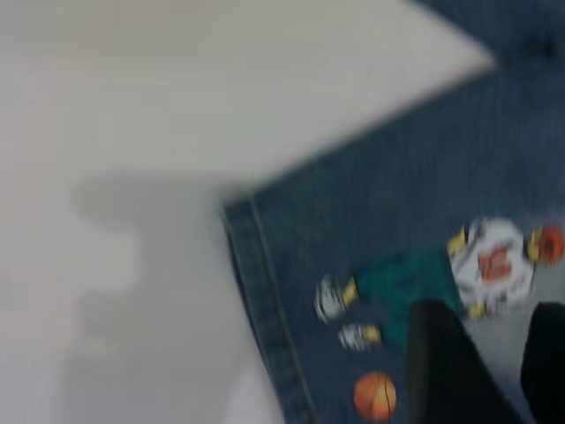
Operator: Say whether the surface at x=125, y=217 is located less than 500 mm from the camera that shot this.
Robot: yes
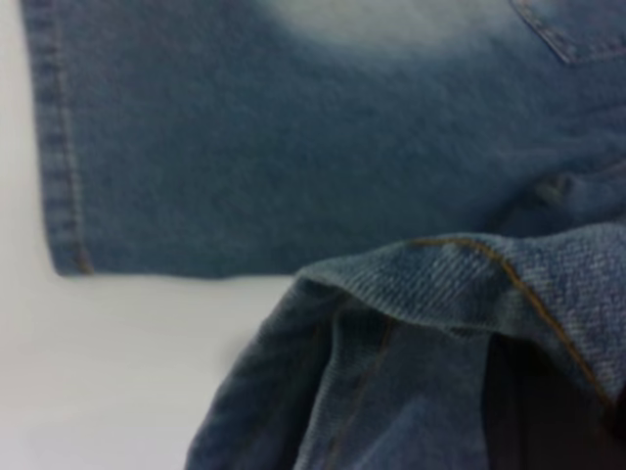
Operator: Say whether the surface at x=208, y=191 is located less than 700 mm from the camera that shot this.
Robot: yes
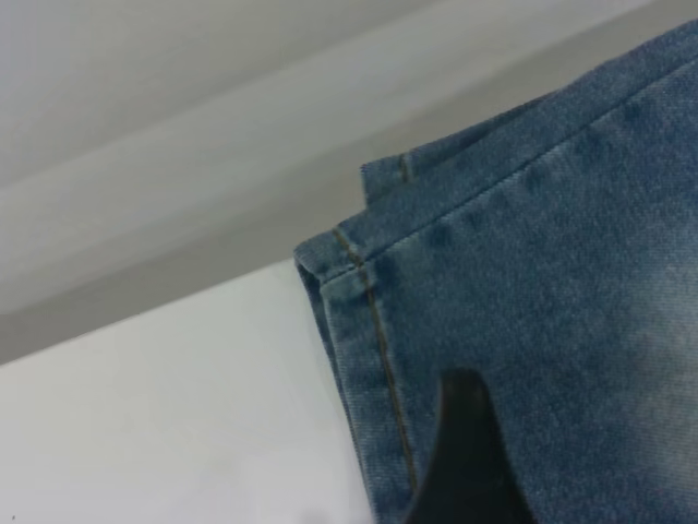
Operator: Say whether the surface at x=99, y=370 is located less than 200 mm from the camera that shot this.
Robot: no
